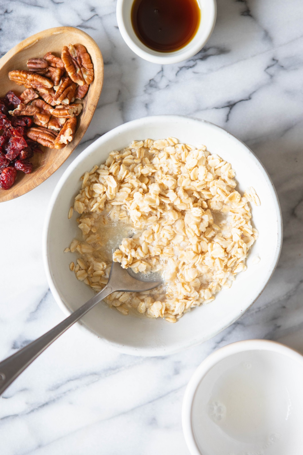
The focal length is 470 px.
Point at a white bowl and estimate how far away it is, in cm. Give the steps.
Pixel: (201, 315)
Endpoints: (87, 328), (247, 148)
Size in pixels = √((247 - 87)² + (328 - 148)²) = 241 px
True size ≈ 15.7 cm
Distance from the camera = focal length · true size / size in pixels = 470 · 15.7 / 241 = 30.6 cm
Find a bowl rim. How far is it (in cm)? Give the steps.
Pixel: (62, 183)
Endpoints: (135, 354), (164, 114)
Size in pixels = √((164 - 135)² + (354 - 114)²) = 242 px
True size ≈ 15.4 cm
Distance from the camera = focal length · true size / size in pixels = 470 · 15.4 / 242 = 29.9 cm
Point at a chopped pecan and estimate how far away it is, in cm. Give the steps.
Pixel: (29, 79)
Endpoints: (8, 74), (53, 84)
Size in pixels = √((53 - 8)² + (84 - 74)²) = 46 px
True size ≈ 3.3 cm
Distance from the camera = focal length · true size / size in pixels = 470 · 3.3 / 46 = 33.7 cm
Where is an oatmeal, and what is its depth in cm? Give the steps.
Pixel: (163, 224)
Endpoints: (69, 212), (256, 238)
Size in pixels = √((256 - 69)² + (238 - 212)²) = 189 px
True size ≈ 12.6 cm
Distance from the camera = focal length · true size / size in pixels = 470 · 12.6 / 189 = 31.3 cm
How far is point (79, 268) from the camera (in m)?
0.321
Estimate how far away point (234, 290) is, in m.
0.315
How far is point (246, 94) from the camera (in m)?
0.347
